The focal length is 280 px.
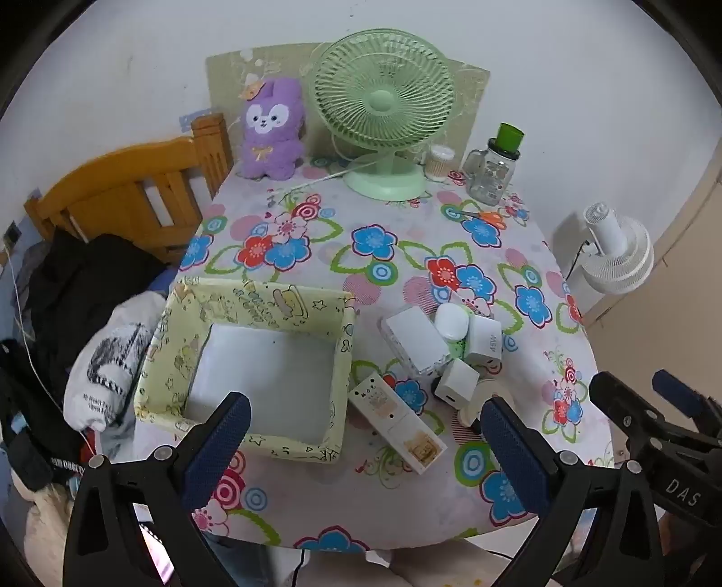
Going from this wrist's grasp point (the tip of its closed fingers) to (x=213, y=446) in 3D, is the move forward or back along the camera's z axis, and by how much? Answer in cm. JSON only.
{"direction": "back", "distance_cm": 5.4}

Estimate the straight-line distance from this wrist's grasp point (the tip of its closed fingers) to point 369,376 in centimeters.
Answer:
17.9

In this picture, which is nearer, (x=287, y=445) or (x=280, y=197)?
(x=287, y=445)

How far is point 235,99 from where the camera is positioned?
1.372 feet

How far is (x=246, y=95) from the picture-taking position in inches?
15.44

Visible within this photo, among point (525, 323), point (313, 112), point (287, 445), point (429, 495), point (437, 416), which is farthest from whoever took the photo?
point (313, 112)

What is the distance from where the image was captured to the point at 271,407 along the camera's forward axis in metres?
0.289

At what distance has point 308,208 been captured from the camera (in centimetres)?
47.3

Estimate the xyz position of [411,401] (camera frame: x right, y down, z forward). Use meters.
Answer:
(0.056, 0.102, 0.314)

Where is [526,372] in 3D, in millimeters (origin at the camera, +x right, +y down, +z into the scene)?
(234, 82, 344)

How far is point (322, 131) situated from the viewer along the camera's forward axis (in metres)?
0.521

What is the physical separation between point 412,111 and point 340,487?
19.08 inches

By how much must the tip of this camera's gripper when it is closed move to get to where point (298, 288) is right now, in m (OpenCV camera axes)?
(-0.064, -0.061, 0.136)

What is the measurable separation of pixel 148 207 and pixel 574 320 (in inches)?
43.17

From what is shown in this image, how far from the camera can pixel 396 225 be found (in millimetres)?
468

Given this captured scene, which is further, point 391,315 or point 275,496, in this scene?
point 391,315

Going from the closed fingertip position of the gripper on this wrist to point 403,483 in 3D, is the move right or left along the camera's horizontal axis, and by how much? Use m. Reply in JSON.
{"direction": "right", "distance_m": 0.044}

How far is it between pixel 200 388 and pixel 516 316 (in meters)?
0.461

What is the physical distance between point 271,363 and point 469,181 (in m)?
0.548

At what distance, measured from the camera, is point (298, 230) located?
44.1 centimetres

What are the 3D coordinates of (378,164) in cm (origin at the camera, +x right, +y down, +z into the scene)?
(3.1, -30.4, 50.0)

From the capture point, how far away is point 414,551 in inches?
8.77

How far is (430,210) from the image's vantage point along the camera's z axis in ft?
1.647

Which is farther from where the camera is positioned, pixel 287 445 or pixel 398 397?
pixel 398 397

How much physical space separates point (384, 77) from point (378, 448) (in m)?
0.464

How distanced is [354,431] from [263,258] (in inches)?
11.25

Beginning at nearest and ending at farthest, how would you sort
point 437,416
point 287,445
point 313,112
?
point 287,445 < point 437,416 < point 313,112
